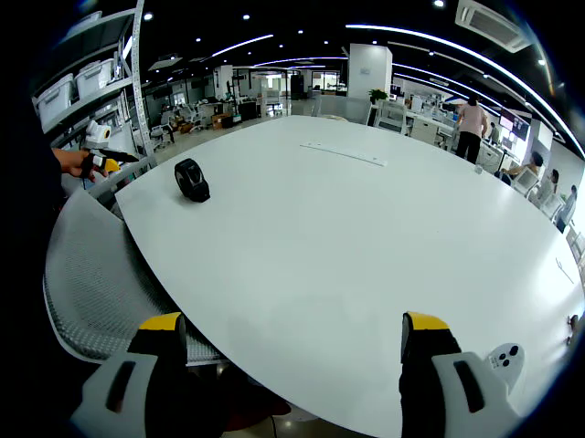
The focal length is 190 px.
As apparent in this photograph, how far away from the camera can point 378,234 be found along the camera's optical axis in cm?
30.8

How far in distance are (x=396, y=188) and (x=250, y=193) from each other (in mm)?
345

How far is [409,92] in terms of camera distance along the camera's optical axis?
4.04m

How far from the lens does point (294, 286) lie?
0.785 ft

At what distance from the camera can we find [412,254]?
0.27 meters

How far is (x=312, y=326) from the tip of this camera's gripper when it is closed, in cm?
9.0

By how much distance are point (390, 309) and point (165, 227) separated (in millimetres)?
412

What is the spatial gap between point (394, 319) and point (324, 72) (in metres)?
6.75

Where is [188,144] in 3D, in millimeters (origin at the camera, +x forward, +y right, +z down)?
(3294, -2221, -1682)

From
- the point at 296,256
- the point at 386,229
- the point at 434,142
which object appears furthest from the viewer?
the point at 434,142

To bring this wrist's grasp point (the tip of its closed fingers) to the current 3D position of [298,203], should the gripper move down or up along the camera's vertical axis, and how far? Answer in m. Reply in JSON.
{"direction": "up", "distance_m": 0.104}

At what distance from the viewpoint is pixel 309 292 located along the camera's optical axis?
23.2 centimetres

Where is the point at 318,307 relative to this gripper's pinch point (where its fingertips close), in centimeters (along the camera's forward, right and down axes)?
(9.1, 2.3, 3.6)

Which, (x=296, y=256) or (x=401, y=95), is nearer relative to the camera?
(x=296, y=256)

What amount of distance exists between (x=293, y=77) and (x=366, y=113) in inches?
222.66

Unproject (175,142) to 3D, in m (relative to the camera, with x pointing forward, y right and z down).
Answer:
(3.625, -2.880, -1.978)

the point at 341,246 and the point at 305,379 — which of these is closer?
the point at 305,379

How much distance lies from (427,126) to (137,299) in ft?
10.91

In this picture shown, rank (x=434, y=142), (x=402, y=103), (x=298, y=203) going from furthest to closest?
(x=402, y=103)
(x=434, y=142)
(x=298, y=203)

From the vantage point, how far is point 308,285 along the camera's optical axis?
24.0 cm

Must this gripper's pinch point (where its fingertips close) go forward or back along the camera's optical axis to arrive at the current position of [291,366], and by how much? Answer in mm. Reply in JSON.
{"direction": "forward", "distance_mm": 37}

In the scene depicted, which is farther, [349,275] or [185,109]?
[185,109]

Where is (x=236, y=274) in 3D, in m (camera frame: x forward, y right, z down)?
(0.251, -0.083, 0.067)

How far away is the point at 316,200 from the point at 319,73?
657.1 centimetres

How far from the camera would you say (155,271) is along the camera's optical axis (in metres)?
0.25

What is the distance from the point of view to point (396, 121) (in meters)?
2.31

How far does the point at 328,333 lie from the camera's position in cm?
19.0
